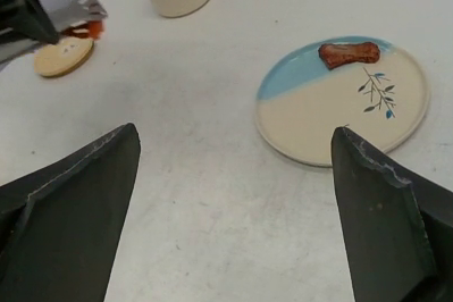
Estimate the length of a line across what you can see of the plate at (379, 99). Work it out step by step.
Physical span ≈ 20.7 cm
Edge pixels: (255, 121), (425, 78)
Span in the image = √((425 - 255)² + (121 - 78)²) = 175 px
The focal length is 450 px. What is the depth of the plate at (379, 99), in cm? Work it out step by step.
Depth = focal length · physical span / span in the image = 450 · 20.7 / 175 = 53.2 cm
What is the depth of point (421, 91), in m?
0.508
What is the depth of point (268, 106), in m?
0.562
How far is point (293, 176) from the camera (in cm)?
48.5
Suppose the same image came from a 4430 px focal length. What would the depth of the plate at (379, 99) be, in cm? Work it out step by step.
Depth = focal length · physical span / span in the image = 4430 · 20.7 / 175 = 524.0 cm
